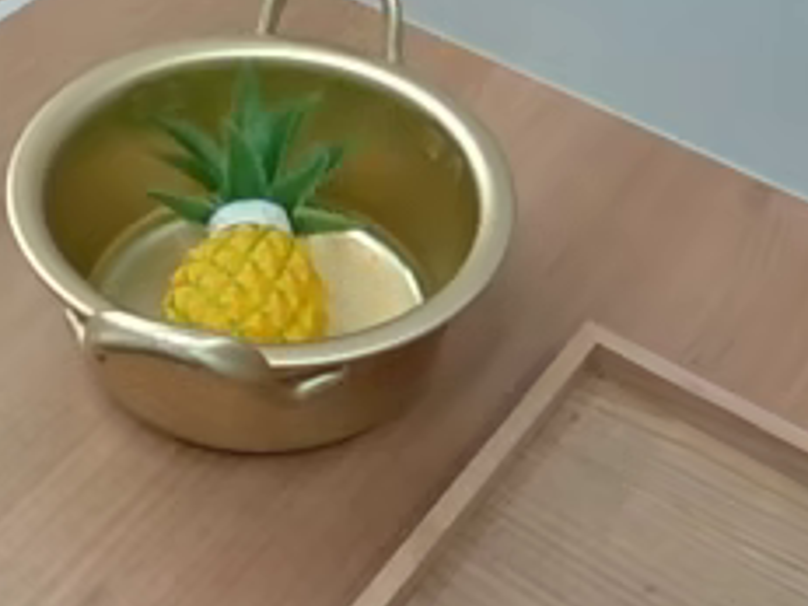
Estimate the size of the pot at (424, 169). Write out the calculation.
Actual size ~ 15.8 cm
Edge pixels: (168, 45), (388, 416)
Size in the image = sqrt((388 - 168)**2 + (416 - 45)**2) = 431 px
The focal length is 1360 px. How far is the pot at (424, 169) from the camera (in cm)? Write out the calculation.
Distance = focal length * actual size / size in the image = 1360 * 15.8 / 431 = 49.9 cm
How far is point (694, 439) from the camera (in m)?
0.470
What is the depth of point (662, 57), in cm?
57.9
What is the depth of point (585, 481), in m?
0.453
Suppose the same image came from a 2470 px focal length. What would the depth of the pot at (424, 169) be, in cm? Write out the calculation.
Distance = focal length * actual size / size in the image = 2470 * 15.8 / 431 = 90.5 cm
